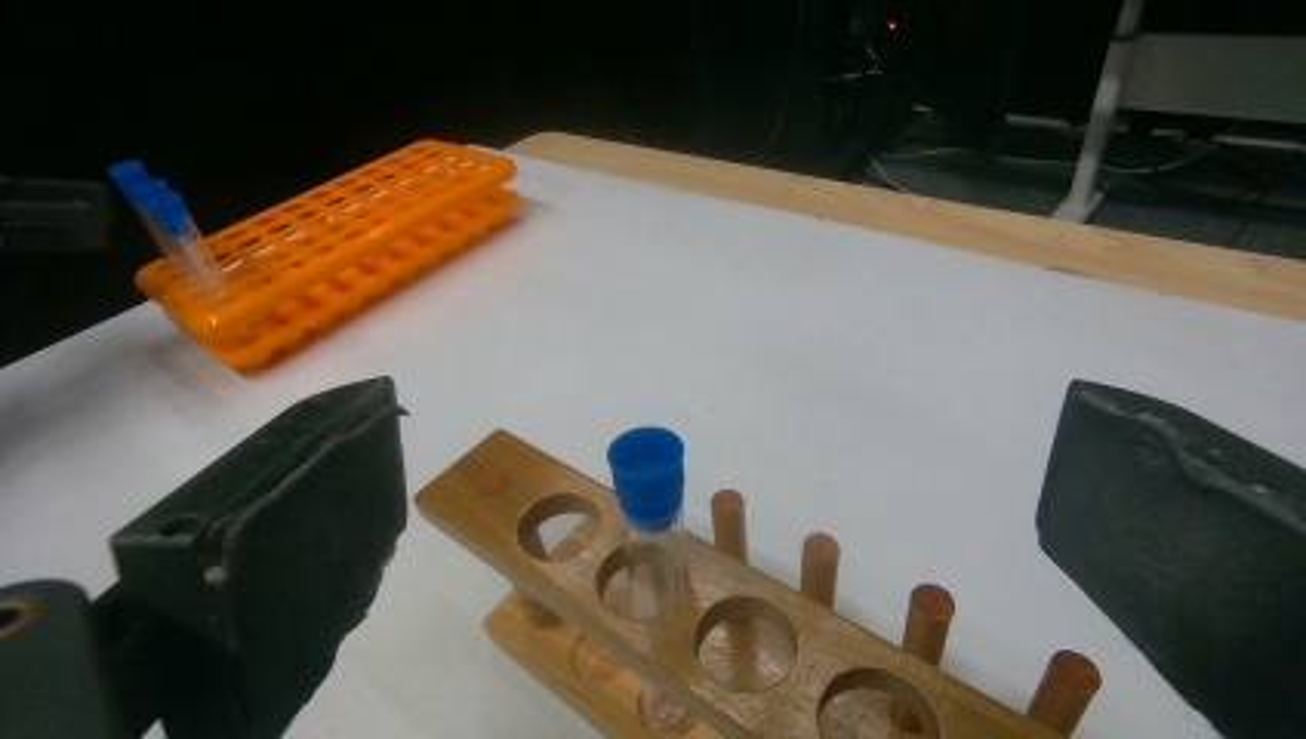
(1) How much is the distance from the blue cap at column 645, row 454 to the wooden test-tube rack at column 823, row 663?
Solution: Looks like 5.9 cm.
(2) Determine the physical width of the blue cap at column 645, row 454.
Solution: About 1.4 cm.
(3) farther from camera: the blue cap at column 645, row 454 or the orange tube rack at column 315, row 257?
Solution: The more distant is the orange tube rack.
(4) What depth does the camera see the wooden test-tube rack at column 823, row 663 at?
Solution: The camera is 14.2 cm from the wooden test-tube rack at column 823, row 663.
